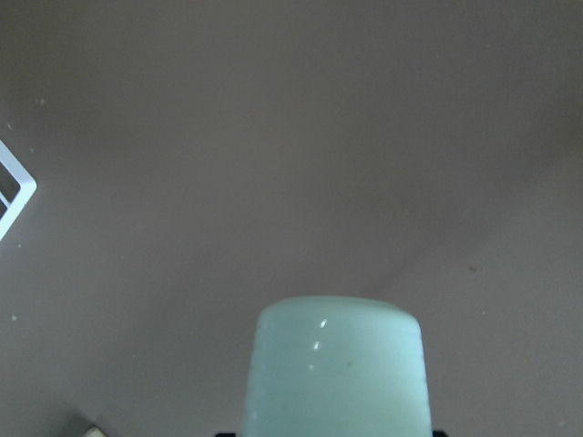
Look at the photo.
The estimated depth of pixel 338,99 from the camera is 26.5 cm.
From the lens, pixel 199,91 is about 29.1 cm away.
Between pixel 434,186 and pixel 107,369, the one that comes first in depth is pixel 434,186.
